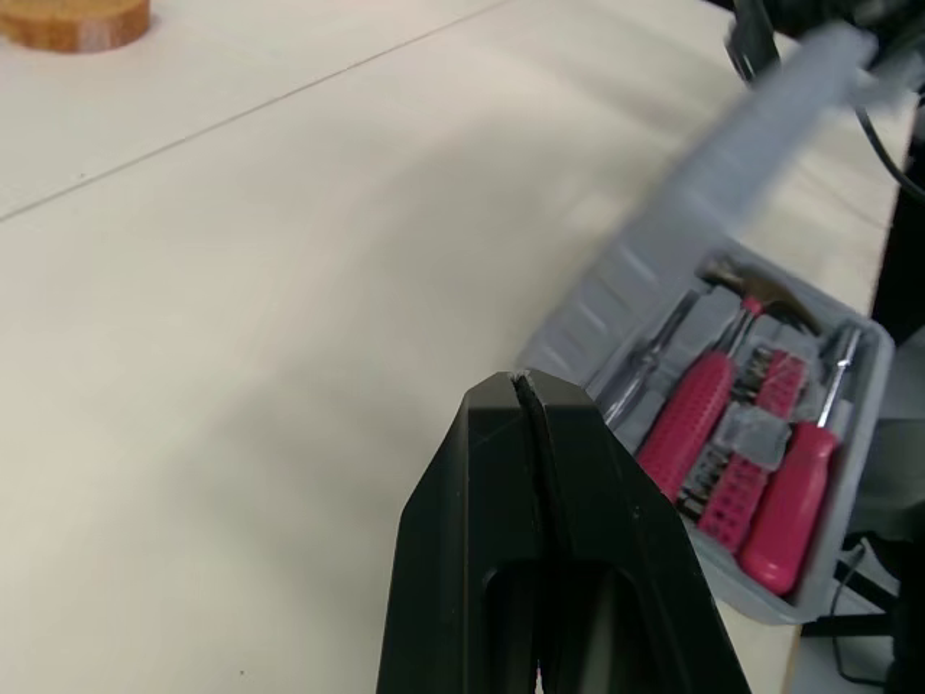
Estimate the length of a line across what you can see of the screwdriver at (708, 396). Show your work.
Actual size ≈ 2.2 cm
Endpoints: (681, 382), (724, 405)
Size in pixels = √((724 − 681)² + (405 − 382)²) = 49 px
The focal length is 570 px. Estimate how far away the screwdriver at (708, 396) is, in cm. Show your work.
Distance = focal length × actual size / size in pixels = 570 × 2.2 / 49 = 25.6 cm
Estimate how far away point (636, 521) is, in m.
0.061
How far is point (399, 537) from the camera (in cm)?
6.2
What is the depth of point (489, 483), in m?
0.063
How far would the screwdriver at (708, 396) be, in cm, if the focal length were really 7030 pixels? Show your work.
Distance = focal length × actual size / size in pixels = 7030 × 2.2 / 49 = 315.6 cm
